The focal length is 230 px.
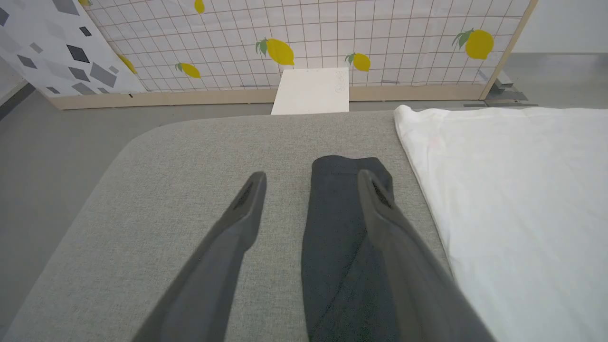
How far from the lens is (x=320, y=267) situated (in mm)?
194

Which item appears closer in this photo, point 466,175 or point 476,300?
point 476,300

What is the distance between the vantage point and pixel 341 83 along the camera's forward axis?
27.08 inches

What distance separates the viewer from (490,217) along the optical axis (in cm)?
20.2

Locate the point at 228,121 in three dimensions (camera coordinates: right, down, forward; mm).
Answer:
(-108, -61, 340)

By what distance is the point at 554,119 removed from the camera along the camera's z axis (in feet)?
0.873

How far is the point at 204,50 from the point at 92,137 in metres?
0.594

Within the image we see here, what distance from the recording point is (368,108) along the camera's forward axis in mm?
806

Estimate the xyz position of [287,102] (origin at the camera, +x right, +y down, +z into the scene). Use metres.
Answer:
(-0.044, -0.172, 0.663)

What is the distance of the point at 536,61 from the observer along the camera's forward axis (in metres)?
0.817

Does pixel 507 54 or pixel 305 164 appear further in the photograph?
pixel 507 54

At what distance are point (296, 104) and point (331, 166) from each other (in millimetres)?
437

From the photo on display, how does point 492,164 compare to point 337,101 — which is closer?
point 492,164

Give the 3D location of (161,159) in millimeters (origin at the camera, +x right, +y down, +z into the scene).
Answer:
(-184, -5, 305)

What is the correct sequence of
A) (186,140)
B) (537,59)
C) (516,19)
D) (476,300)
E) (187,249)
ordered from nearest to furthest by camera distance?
(476,300), (187,249), (186,140), (516,19), (537,59)

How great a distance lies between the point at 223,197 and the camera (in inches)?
10.00

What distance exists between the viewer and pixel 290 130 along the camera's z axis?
0.307 meters

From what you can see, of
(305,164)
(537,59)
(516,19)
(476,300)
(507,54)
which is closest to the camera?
(476,300)

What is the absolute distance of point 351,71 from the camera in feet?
2.432

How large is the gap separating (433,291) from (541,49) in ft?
3.760

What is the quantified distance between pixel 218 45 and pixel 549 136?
78.3 centimetres

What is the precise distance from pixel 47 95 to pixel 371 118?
133.3 cm

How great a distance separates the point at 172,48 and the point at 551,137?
0.908 metres
